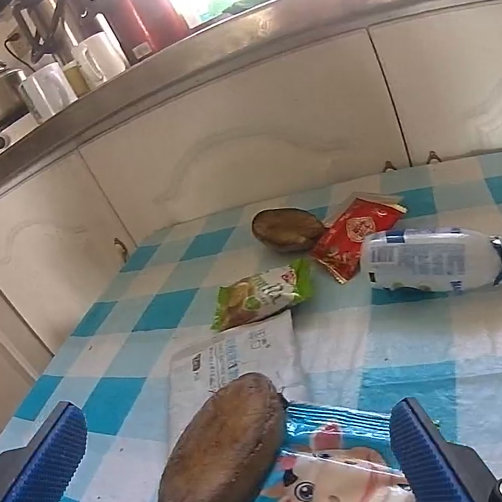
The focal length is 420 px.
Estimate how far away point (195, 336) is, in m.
0.34
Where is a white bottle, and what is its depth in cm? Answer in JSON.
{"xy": [447, 258], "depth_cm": 23.1}
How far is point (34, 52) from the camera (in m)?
0.75
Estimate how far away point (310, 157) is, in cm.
45.6
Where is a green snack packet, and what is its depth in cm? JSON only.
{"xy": [263, 295], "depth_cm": 30.2}
